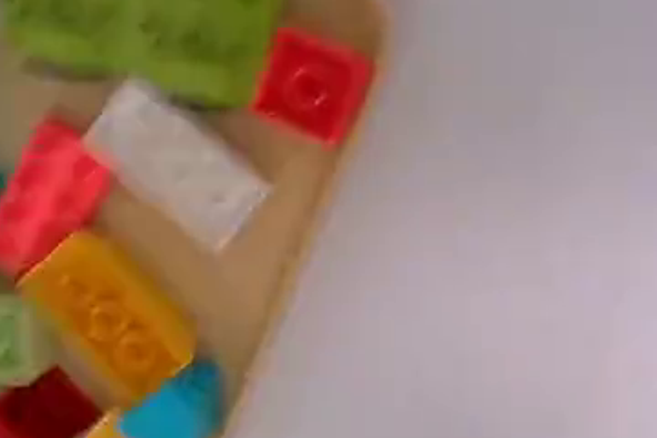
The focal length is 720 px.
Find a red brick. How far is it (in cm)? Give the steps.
Location: (312, 84)
Edges: (269, 66), (361, 107)
Span in the image = √((361 - 269)² + (107 - 66)²) = 101 px
Real span ≈ 3.4 cm
Distance from the camera = focal length · real span / span in the image = 720 · 3.4 / 101 = 24.2 cm
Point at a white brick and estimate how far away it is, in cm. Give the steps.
Location: (177, 163)
Edges: (103, 108), (247, 223)
Span in the image = √((247 - 103)² + (223 - 108)²) = 184 px
Real span ≈ 6.6 cm
Distance from the camera = focal length · real span / span in the image = 720 · 6.6 / 184 = 25.8 cm
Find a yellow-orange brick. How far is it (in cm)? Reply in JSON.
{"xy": [112, 312], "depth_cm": 27.0}
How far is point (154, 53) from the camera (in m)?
0.241
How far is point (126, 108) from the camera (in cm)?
25.7
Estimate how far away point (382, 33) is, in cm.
24.9
